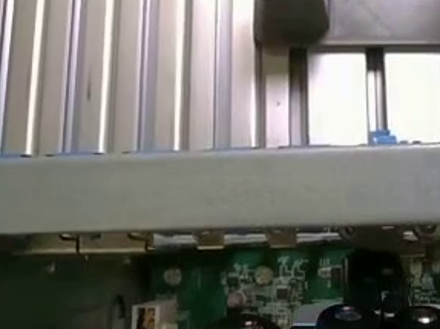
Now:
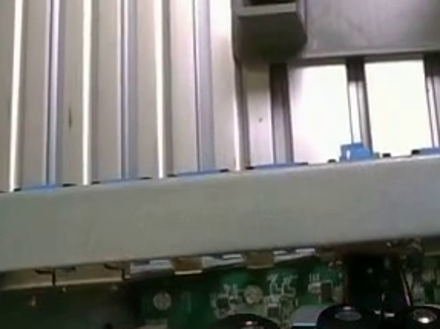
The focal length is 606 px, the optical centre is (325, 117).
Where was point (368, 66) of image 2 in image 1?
[388, 56]
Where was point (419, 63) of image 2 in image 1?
[439, 56]
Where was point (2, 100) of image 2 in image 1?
[22, 69]
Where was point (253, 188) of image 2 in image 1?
[281, 166]
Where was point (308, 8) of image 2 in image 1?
out of view
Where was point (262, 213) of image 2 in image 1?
[295, 191]
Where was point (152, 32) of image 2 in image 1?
[174, 10]
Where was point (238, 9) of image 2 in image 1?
out of view
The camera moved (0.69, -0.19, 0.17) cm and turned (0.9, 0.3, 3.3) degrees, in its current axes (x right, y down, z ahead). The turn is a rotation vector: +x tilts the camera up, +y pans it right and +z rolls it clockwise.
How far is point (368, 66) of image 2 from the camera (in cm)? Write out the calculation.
Same point in image 1: (388, 56)
Lens distortion: small
Corrected for the turn = (388, 56) rotated by (-0.9, -0.3, -3.3) degrees = (381, 62)
Shift in x = 381 - 368 = 13 px
Pixels from centre = 381 - 325 = 56 px
Depth = (focal length * move right - pixels from centre * move ahead) / shift = (606 * 0.69 - 56 * 0.17) / 13 = (418.14 - 9.52) / 13 = 408.62 / 13 = 31.4 cm
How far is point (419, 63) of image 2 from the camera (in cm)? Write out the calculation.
Same point in image 1: (439, 56)
Lens distortion: small
Corrected for the turn = (439, 56) rotated by (-0.9, -0.3, -3.3) degrees = (432, 59)
Shift in x = 432 - 419 = 13 px
Pixels from centre = 432 - 325 = 107 px
Depth = (focal length * move right - pixels from centre * move ahead) / shift = (606 * 0.69 - 107 * 0.17) / 13 = (418.14 - 18.19) / 13 = 399.95 / 13 = 30.8 cm
